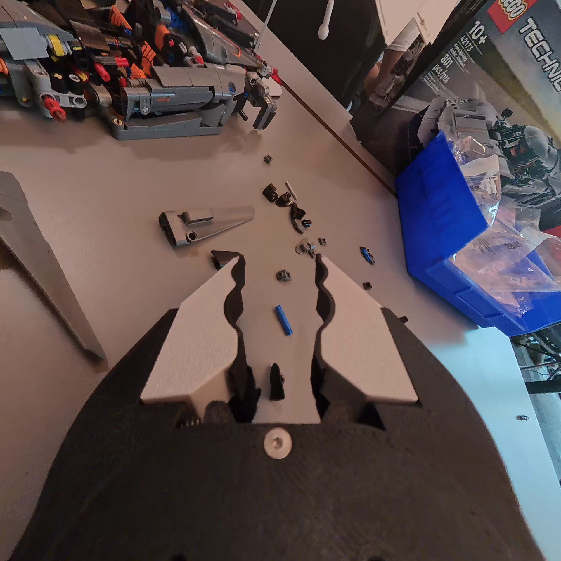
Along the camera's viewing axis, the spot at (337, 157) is 15.0 inches out.
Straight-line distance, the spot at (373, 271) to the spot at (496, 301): 7.4 inches.
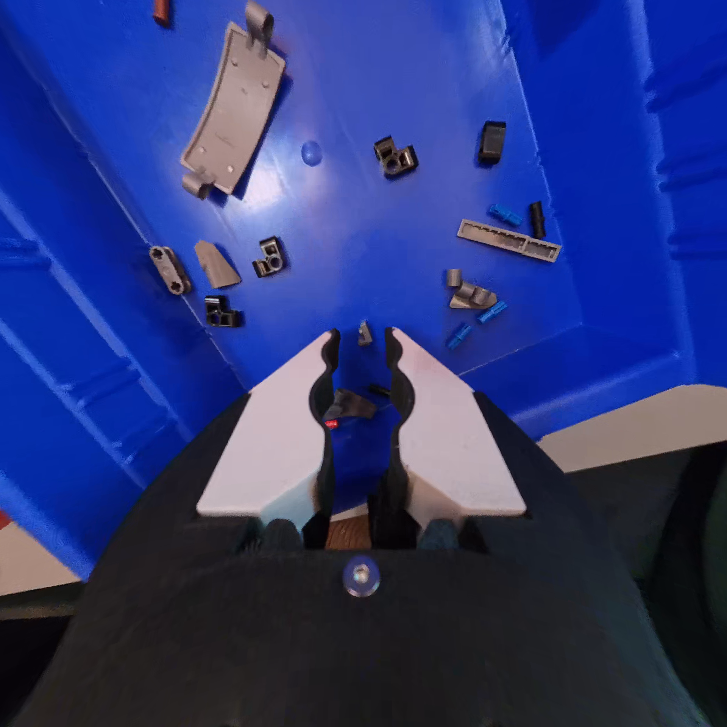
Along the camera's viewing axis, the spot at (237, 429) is 3.2 inches out.
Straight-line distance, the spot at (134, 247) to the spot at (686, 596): 19.0 inches.
